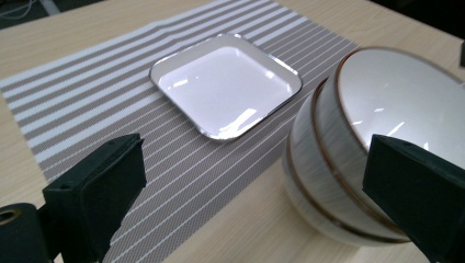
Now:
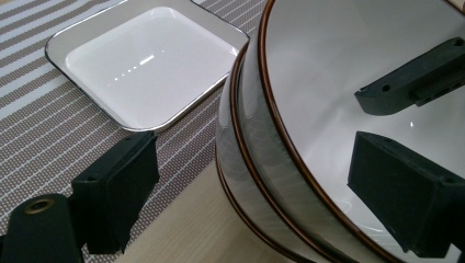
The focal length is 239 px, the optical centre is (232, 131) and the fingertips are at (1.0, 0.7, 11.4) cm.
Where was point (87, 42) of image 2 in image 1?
[175, 69]
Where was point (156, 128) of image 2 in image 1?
[230, 137]
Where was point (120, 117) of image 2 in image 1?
[201, 127]
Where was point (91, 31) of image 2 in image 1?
[179, 61]
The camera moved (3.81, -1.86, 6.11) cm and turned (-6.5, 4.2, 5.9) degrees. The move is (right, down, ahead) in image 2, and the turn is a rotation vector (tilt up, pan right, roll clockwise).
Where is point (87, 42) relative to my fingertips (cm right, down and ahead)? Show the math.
In image 1: (175, 69)
Lens distortion: small
Without the rotation = (175, 69) rotated by (6.5, -4.2, -5.9) degrees = (146, 45)
Parallax in x = 146 - 87 = 59 px
Pixels from centre = 146 - 232 = -86 px
Depth = (focal length × move right - pixels from centre × move ahead) / parallax = (239 × 3.81 - (-86) × 6.11) / 59 = (910.59 - (-525.46)) / 59 = 1436.05 / 59 = 24.3 cm
Right of the camera ≈ -14.9 cm
Down from the camera ≈ -9.3 cm
Offset = (right, down, depth) - fingertips = (-14.9, -9.3, 24.3) - (1.0, 0.7, 11.4) = (-15.9, -10.0, 12.9) cm
Would the fingertips close on that exact spot? no
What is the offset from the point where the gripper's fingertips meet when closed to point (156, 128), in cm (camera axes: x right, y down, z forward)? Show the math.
In image 1: (230, 137)
Lens distortion: small
Without the rotation = (230, 137) rotated by (6.5, -4.2, -5.9) degrees = (212, 111)
Parallax in x = 212 - 156 = 56 px
Pixels from centre = 212 - 232 = -20 px
Depth = (focal length × move right - pixels from centre × move ahead) / parallax = (239 × 3.81 - (-20) × 6.11) / 56 = (910.59 - (-122.2)) / 56 = 1032.79 / 56 = 18.4 cm
Right of the camera = (x - centre x) × depth / focal length = (156 - 232) × 18.4 / 239 = -5.9 cm
Down from the camera = (y - centre y) × depth / focal length = (128 - 131) × 18.4 / 239 = -0.2 cm
Offset = (right, down, depth) - fingertips = (-5.9, -0.2, 18.4) - (1.0, 0.7, 11.4) = (-6.9, -0.9, 7.0) cm
Would the fingertips close on that exact spot? no
